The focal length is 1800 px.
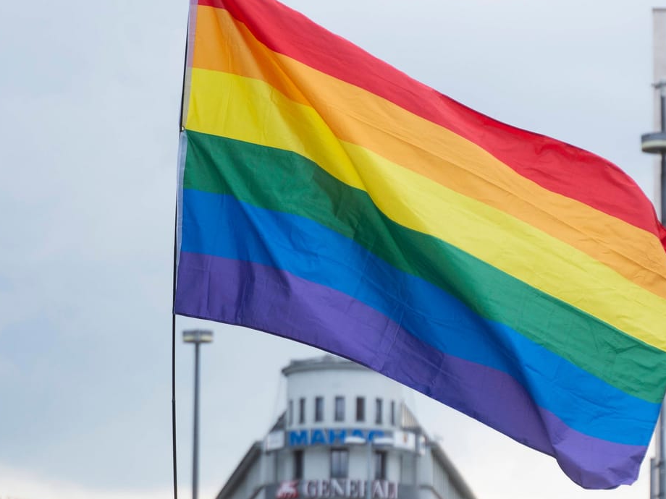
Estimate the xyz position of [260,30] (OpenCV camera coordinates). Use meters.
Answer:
(-0.39, -1.18, 9.77)

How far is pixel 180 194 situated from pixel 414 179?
157 cm

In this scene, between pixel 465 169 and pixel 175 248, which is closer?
pixel 175 248

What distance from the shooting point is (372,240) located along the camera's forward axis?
9.82 metres

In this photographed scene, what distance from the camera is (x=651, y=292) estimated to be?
10.7 meters

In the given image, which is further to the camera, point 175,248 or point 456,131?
point 456,131

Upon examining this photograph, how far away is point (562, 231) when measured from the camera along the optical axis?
1055 cm

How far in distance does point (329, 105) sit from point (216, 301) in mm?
1347

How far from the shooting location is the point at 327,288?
31.3ft

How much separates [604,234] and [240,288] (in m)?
2.48

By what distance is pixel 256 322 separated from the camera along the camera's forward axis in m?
9.24

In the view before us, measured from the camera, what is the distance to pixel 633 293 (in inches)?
418

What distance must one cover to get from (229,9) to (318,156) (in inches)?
36.2

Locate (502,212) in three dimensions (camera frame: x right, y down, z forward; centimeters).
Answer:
(97, -21, 1033)

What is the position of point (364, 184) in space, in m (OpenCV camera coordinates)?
(0.17, -0.36, 9.86)

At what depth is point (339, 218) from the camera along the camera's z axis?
32.1 feet

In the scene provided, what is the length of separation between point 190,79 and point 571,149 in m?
2.58

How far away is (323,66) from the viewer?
1000 centimetres

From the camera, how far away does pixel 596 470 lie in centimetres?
991

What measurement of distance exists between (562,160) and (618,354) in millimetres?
1278
